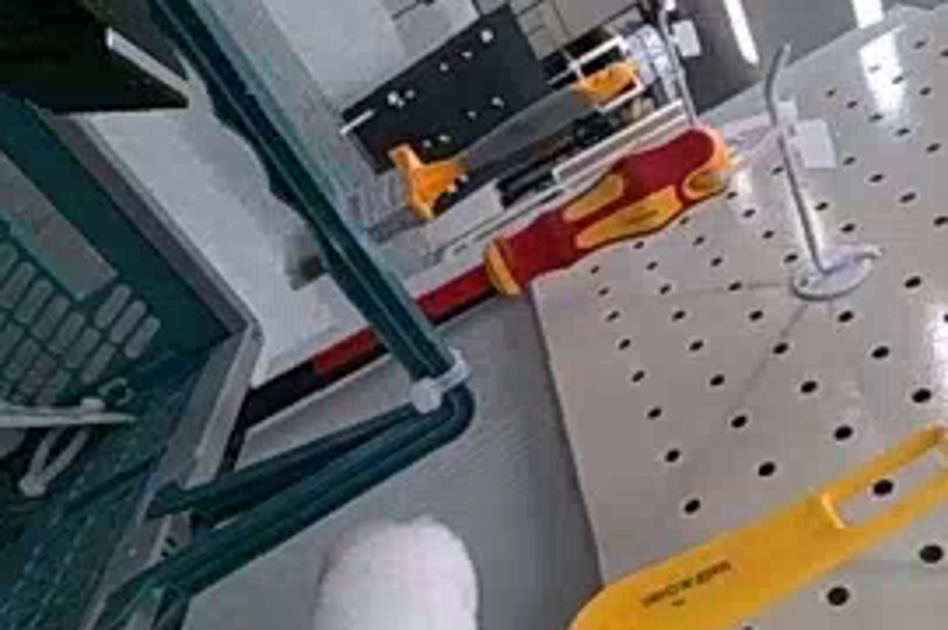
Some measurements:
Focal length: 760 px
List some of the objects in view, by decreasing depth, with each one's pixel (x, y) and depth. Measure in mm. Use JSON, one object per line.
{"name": "orange handled tool", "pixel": [404, 197], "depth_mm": 443}
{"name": "white zip tie", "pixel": [43, 467], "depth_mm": 337}
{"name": "metal pegboard hook", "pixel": [823, 281], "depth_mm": 325}
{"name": "orange handled tool", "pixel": [648, 190], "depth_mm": 281}
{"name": "white zip tie", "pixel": [428, 393], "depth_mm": 206}

